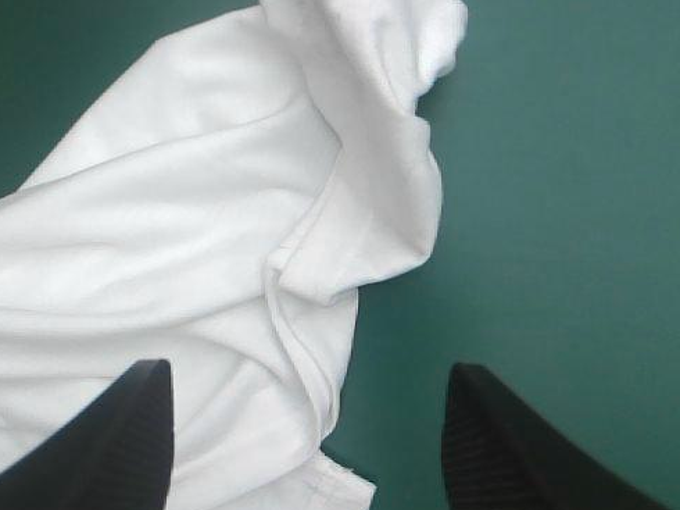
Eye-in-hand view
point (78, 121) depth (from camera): 302 millimeters
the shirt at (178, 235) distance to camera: 299 millimeters
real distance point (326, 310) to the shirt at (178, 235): 73 millimeters
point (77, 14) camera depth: 303 millimeters
